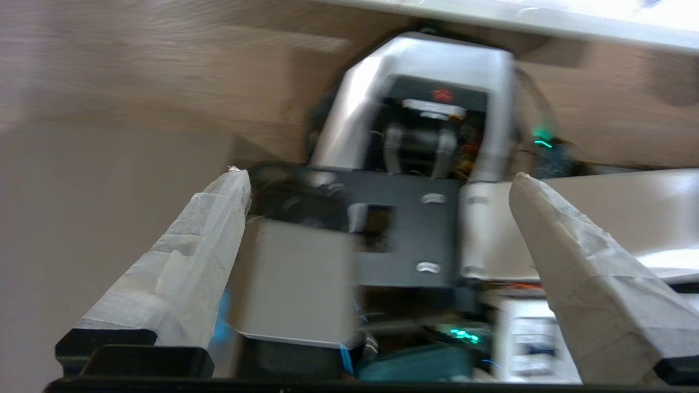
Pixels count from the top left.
Query: Estimate depth: the point at 242,154. (Unit: centimeters) No need to be exact.
Result: 107 cm.
Query: How far is the point at 377,106 from where the picture was taken in centimeters? No need to be exact.
Result: 80 cm.
Query: How far is the point at 377,106 from the point at 359,113 in centimeters? No need to be exact.
Result: 4 cm.
